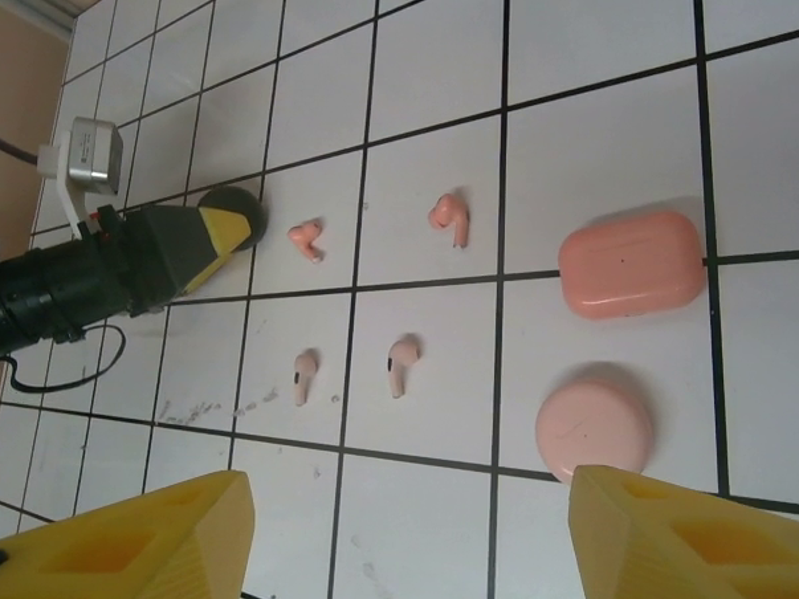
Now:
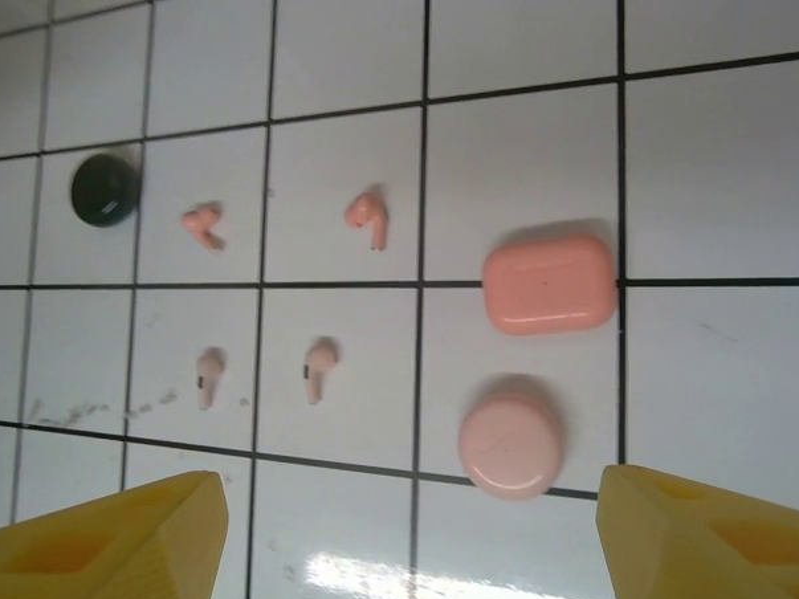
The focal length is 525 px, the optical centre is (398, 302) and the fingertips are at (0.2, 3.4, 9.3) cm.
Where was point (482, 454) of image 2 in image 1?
[559, 440]
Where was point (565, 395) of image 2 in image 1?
[653, 381]
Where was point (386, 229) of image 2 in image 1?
[467, 228]
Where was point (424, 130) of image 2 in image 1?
[504, 134]
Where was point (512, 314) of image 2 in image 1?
[589, 296]
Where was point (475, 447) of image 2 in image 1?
[552, 432]
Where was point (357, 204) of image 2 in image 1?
[439, 205]
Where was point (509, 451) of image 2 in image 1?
[589, 436]
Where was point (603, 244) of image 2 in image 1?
[686, 219]
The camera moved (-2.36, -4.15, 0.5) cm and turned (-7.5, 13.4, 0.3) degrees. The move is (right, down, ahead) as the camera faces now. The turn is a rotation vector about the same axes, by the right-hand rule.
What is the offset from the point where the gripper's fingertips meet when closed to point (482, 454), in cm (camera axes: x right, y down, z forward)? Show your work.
Match in image 1: (559, 440)
Lens distortion: small
With the camera's turn undone = (559, 440) rotated by (7.5, -13.4, -0.3) degrees = (430, 364)
Parallax in y = 364 − 454 = -90 px
Pixels from centre = 364 − 302 = 62 px
Depth = (focal length × move down − pixels from centre × move ahead) / parallax = (525 × (-4.15) − 62 × 0.5) / (-90) = (-2178.75 − 31) / (-90) = -2209.75 / (-90) = 24.6 cm
Right of the camera = (x − centre x) × depth / focal length = (482 − 398) × 24.6 / 525 = 3.9 cm
Down from the camera = (y − centre y) × depth / focal length = (454 − 302) × 24.6 / 525 = 7.1 cm
Offset = (right, down, depth) − fingertips = (3.9, 7.1, 24.6) − (0.2, 3.4, 9.3) = (3.7, 3.7, 15.3) cm
Between the fingers? no
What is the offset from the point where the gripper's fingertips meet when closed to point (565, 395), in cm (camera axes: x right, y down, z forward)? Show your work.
Match in image 1: (653, 381)
Lens distortion: small
With the camera's turn undone = (653, 381) rotated by (7.5, -13.4, -0.3) degrees = (513, 307)
Parallax in y = 307 − 395 = -88 px
Pixels from centre = 307 − 302 = 5 px
Depth = (focal length × move down − pixels from centre × move ahead) / parallax = (525 × (-4.15) − 5 × 0.5) / (-88) = (-2178.75 − 2.5) / (-88) = -2181.25 / (-88) = 24.8 cm
Right of the camera = (x − centre x) × depth / focal length = (565 − 398) × 24.8 / 525 = 7.9 cm
Down from the camera = (y − centre y) × depth / focal length = (395 − 302) × 24.8 / 525 = 4.4 cm
Offset = (right, down, depth) − fingertips = (7.9, 4.4, 24.8) − (0.2, 3.4, 9.3) = (7.7, 1.0, 15.5) cm
Between the fingers? no
